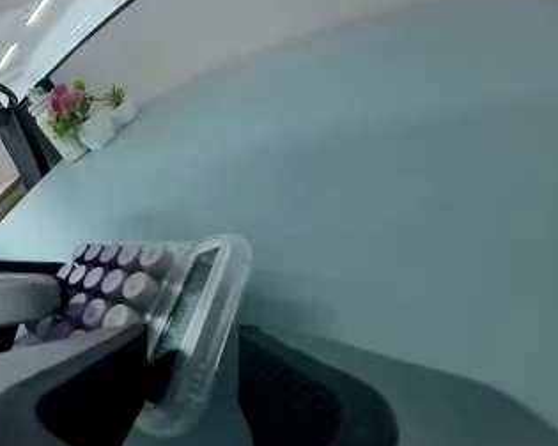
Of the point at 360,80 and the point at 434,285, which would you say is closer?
the point at 434,285

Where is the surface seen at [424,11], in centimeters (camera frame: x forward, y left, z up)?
(36.9, -27.0, 33.8)

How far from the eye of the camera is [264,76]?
0.402m

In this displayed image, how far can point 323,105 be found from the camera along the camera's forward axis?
286mm

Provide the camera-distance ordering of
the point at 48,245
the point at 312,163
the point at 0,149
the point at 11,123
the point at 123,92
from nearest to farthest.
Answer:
1. the point at 312,163
2. the point at 48,245
3. the point at 123,92
4. the point at 11,123
5. the point at 0,149

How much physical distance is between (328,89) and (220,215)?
0.677ft

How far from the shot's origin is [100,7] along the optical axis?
3350mm

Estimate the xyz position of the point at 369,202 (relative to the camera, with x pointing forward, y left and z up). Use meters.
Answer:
(0.183, -0.061, 0.013)

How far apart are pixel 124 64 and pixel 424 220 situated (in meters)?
0.726

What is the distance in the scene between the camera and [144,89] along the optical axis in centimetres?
58.6

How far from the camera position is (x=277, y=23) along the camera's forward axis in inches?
17.90

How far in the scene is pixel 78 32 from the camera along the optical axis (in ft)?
11.918

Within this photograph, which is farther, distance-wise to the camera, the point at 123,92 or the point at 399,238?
the point at 123,92

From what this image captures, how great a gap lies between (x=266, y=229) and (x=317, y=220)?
0.121 ft

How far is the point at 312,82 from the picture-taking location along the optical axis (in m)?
0.331

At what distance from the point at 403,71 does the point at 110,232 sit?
1.233ft

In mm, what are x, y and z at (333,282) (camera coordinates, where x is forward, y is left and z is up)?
(155, -31, -33)

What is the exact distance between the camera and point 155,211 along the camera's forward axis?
254 mm

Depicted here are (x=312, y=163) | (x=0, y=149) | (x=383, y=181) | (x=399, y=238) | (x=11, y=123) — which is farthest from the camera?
(x=0, y=149)

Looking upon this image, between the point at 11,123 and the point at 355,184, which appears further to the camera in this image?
the point at 11,123

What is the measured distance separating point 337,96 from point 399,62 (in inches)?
3.76

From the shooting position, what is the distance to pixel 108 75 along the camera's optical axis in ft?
1.828

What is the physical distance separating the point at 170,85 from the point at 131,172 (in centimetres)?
37.0
